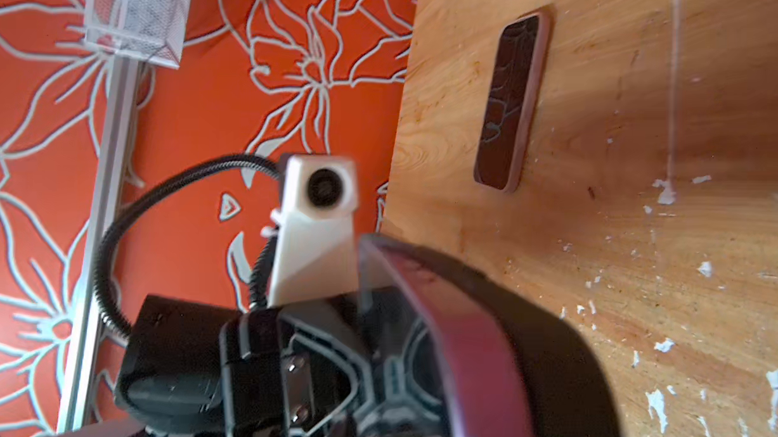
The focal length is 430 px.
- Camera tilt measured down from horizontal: 17 deg
